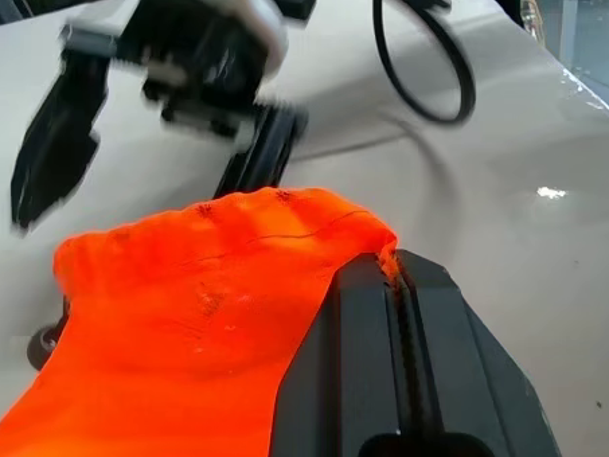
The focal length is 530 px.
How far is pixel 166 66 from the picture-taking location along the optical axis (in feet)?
0.652

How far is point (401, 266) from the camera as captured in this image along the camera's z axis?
0.293 ft

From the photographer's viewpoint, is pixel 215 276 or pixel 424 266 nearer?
pixel 424 266

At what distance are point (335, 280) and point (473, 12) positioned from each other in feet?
1.124

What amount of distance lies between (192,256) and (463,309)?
8.3cm

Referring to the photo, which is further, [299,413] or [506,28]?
[506,28]

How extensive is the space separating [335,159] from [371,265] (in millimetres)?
175

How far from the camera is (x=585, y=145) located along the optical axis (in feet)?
0.748

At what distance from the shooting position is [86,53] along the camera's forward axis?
0.641 feet

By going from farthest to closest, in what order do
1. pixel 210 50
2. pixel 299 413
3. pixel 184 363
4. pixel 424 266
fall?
pixel 210 50 > pixel 184 363 > pixel 424 266 > pixel 299 413

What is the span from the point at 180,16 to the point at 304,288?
4.86 inches

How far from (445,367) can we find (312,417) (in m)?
0.017

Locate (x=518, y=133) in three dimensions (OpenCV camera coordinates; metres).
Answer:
(0.101, -0.045, 0.245)

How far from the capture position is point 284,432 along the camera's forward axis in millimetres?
61

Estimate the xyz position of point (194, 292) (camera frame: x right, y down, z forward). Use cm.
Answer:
(-2.6, 1.5, 13.0)

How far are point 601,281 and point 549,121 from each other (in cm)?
10.5

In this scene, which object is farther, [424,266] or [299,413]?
[424,266]

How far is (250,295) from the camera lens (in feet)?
0.403

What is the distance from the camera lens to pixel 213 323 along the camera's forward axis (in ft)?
0.412

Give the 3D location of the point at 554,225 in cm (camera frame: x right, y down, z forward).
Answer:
(9.4, -0.1, 19.5)

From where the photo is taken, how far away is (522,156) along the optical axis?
0.759ft

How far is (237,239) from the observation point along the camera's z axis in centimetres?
13.3

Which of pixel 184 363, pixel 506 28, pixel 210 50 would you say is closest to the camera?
pixel 184 363
